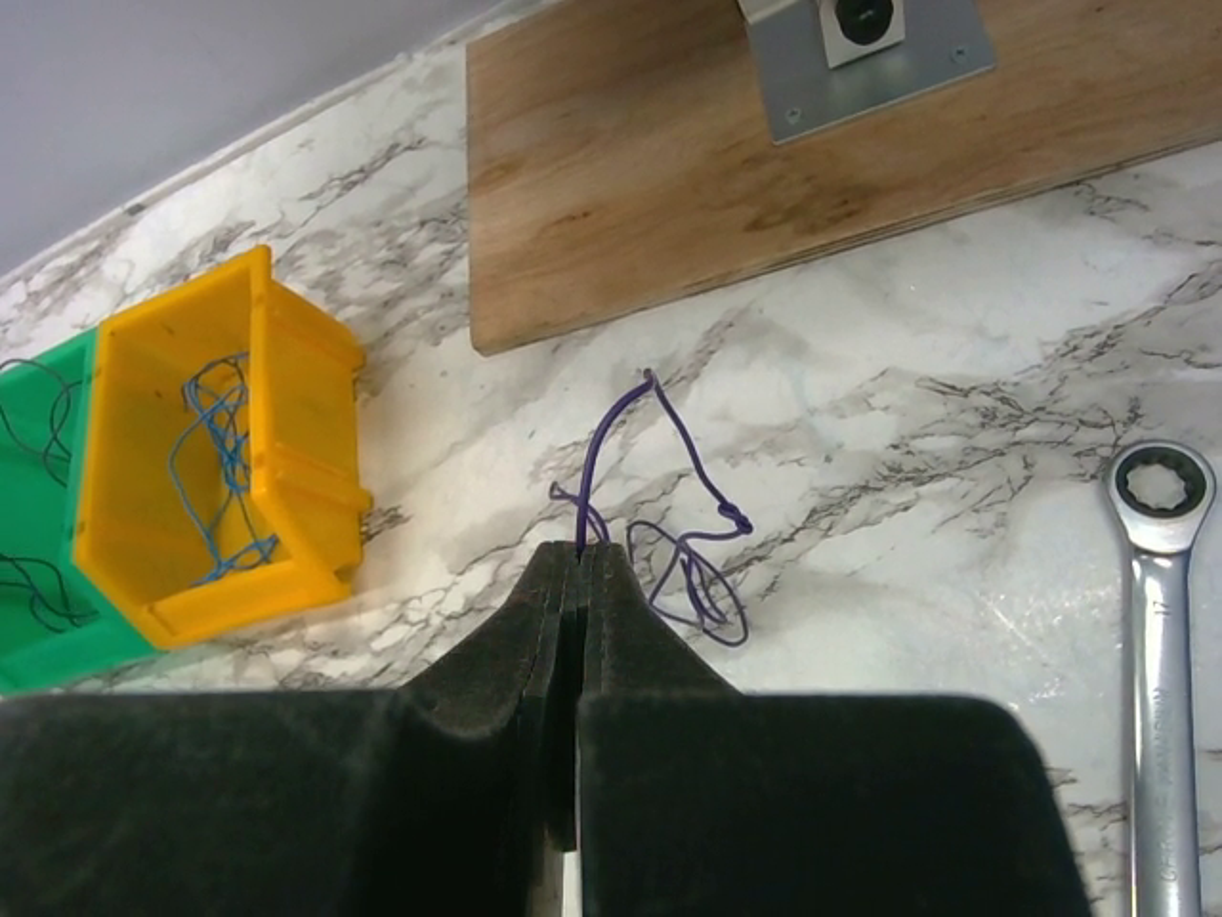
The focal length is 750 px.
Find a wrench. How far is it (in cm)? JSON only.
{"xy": [1165, 860], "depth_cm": 23.2}
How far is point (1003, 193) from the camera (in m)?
0.314
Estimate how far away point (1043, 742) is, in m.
0.257
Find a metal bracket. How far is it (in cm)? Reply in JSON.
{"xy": [944, 48], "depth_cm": 33.6}
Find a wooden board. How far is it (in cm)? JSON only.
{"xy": [634, 186], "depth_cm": 38.4}
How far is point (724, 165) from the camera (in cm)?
36.7
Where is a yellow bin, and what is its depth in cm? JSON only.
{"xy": [142, 553], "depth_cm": 38.3}
